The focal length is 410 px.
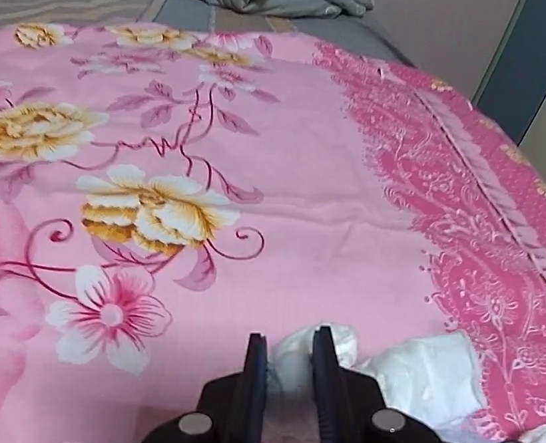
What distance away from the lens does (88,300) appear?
191 mm

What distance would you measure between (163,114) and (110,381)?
24.1cm

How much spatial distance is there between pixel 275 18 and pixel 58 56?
65.1cm

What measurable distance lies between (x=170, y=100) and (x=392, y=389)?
32.3 centimetres

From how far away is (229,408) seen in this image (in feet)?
0.276

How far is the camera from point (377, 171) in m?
0.350

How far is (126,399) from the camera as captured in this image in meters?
0.160

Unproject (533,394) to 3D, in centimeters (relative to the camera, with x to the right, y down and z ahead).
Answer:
(16.3, 10.7, 20.2)

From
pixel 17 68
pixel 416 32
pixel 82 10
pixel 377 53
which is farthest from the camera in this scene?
pixel 416 32

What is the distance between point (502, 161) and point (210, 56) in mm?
393

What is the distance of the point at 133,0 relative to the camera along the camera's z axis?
0.851 metres

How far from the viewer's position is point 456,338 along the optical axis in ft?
0.426

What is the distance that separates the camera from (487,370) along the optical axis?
21.0cm

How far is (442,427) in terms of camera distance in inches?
4.53

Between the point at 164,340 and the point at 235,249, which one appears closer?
the point at 164,340

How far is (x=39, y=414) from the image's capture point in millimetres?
140

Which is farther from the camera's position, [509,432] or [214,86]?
[214,86]

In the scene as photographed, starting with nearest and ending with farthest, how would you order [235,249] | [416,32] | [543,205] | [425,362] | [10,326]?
[425,362], [10,326], [235,249], [543,205], [416,32]

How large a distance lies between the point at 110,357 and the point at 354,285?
0.142 metres

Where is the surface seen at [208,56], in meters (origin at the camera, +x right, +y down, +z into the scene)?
(-0.080, -0.205, 0.476)

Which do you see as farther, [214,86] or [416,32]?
[416,32]

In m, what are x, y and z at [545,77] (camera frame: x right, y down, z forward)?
(0.991, -0.547, 1.192)

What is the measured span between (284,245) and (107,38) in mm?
422
